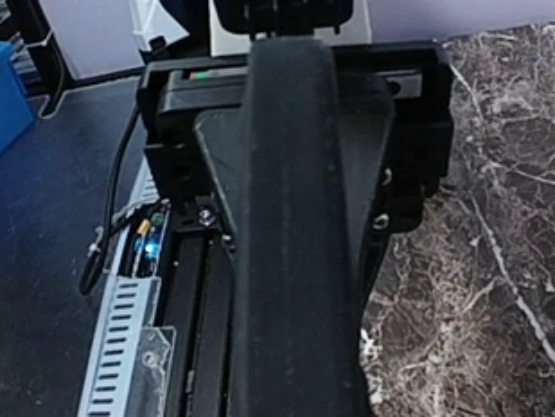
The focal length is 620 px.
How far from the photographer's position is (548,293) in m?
0.41

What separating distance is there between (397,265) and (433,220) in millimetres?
52

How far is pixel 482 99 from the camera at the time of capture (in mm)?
576

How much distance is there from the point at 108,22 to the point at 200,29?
48.8 cm

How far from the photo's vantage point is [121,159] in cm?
61.8

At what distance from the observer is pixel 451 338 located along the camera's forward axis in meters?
0.41

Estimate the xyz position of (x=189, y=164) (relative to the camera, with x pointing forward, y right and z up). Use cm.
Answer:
(20.4, -2.9, 1.4)

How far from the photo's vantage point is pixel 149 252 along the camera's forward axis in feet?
1.73

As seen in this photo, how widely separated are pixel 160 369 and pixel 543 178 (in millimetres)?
341

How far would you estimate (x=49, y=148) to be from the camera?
2.242 feet

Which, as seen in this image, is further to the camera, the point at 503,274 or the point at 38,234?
the point at 38,234

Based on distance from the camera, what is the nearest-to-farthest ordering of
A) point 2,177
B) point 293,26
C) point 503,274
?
point 293,26, point 503,274, point 2,177

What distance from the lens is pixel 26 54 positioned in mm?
792

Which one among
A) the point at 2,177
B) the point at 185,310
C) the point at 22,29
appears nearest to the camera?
the point at 185,310

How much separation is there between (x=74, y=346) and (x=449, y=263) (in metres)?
0.30

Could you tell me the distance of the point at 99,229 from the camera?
0.56 m

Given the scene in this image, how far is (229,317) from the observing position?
0.47 m

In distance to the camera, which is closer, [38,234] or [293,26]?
[293,26]

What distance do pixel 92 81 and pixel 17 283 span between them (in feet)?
1.12

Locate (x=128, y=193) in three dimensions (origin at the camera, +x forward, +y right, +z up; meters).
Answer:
(0.594, -0.146, 0.013)

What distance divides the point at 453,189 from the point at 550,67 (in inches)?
8.17

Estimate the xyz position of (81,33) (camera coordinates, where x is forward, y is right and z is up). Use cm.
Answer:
(74.0, -25.3, 21.9)

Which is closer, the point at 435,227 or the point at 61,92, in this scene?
the point at 435,227
